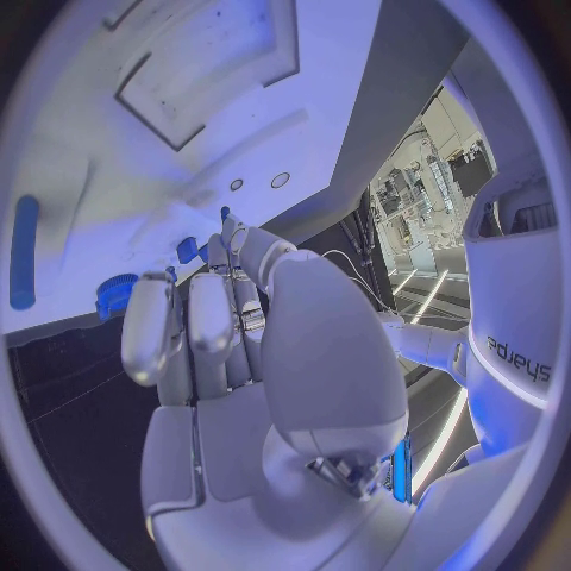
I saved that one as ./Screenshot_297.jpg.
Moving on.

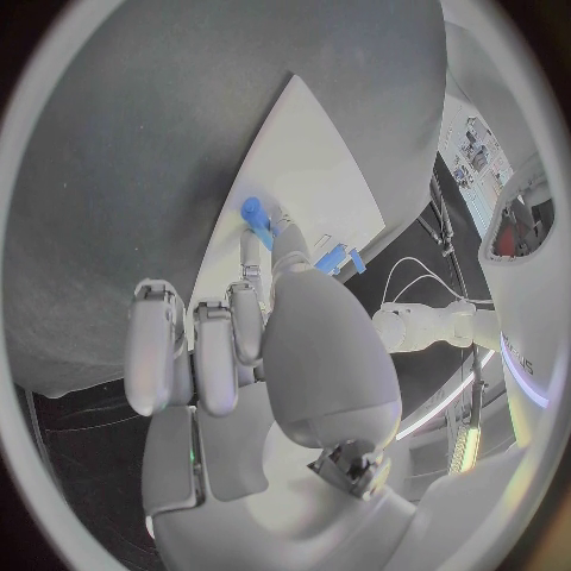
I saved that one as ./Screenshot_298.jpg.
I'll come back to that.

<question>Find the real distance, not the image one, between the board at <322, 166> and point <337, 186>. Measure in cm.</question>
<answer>around 3.2 centimetres</answer>
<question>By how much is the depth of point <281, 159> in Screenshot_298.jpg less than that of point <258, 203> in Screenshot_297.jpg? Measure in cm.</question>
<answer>9.5 centimetres</answer>
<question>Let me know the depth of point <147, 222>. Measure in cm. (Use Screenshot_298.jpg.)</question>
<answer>around 7.3 centimetres</answer>
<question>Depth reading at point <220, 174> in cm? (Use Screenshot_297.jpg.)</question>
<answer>around 10.9 centimetres</answer>
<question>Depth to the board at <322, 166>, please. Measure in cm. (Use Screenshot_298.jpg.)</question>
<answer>around 10.9 centimetres</answer>
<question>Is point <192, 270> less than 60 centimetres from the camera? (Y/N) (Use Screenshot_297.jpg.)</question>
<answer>Y</answer>
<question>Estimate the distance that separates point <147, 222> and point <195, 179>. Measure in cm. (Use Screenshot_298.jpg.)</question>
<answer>around 3.5 centimetres</answer>
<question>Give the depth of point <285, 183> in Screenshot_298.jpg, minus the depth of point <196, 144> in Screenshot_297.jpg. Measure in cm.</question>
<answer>3.1 centimetres</answer>
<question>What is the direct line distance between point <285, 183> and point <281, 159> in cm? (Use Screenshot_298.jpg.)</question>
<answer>around 1.8 centimetres</answer>
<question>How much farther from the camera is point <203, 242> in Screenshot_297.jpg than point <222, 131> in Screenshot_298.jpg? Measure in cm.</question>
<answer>12.7 centimetres</answer>
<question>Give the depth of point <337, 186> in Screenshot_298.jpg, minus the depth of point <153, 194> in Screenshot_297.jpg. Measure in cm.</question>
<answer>4.8 centimetres</answer>
